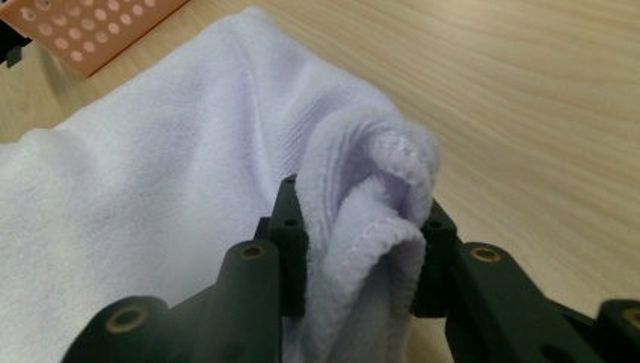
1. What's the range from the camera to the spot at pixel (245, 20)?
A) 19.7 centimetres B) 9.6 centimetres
A) 19.7 centimetres
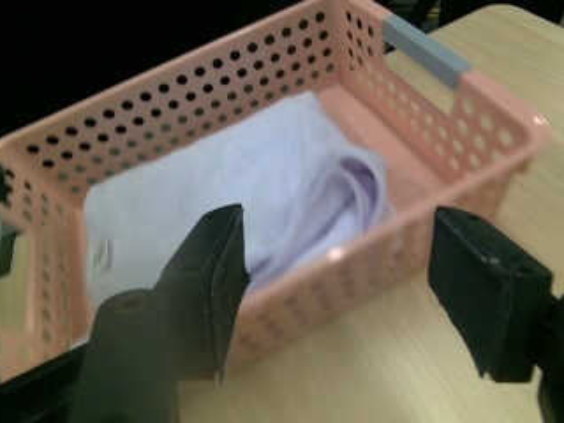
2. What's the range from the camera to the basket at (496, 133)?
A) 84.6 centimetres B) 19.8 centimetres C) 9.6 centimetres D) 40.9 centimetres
B) 19.8 centimetres
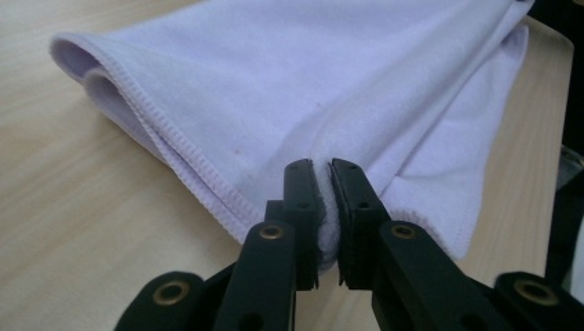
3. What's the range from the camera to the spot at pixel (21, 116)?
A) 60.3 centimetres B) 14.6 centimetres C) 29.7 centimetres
B) 14.6 centimetres
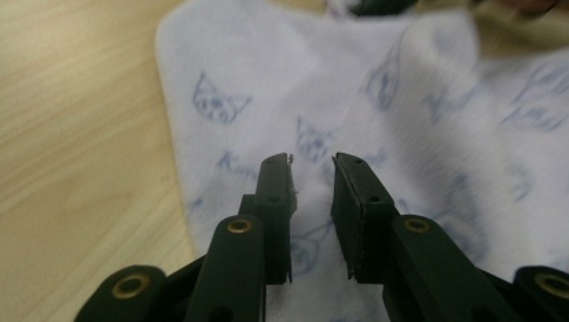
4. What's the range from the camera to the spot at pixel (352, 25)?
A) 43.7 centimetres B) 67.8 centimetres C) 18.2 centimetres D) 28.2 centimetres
C) 18.2 centimetres
